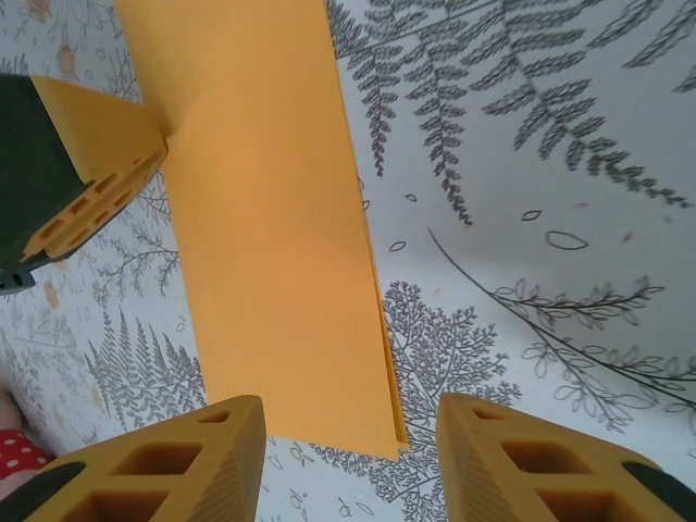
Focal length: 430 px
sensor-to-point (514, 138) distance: 9.6 cm
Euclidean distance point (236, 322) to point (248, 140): 7.5 cm
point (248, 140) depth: 14.6 cm
